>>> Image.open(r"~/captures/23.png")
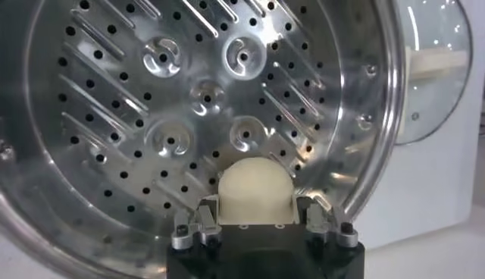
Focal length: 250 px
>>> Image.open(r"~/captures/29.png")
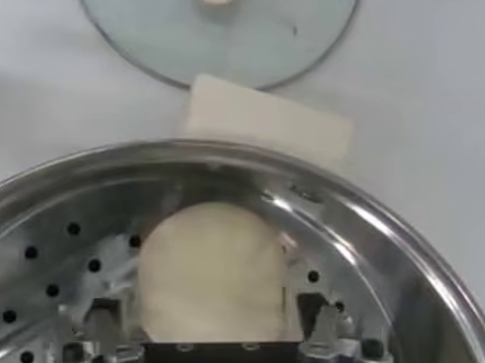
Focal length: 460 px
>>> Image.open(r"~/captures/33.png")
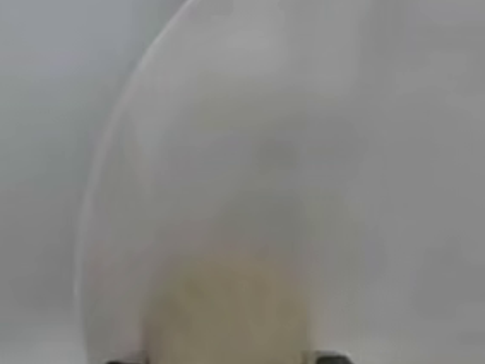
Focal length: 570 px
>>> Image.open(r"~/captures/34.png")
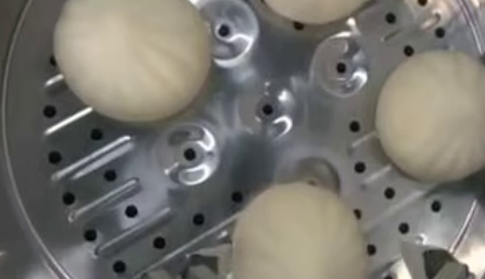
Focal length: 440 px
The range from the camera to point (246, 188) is 25.6 cm.
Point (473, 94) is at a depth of 21.6 cm.
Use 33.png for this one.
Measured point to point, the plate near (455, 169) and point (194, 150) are 11.2 cm apart.
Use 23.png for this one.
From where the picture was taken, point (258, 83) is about 23.9 cm away.
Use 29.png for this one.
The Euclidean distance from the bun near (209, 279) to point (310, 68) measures 27.6 cm.
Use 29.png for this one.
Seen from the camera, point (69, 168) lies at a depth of 18.7 cm.
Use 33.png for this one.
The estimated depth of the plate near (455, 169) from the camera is 24.9 cm.
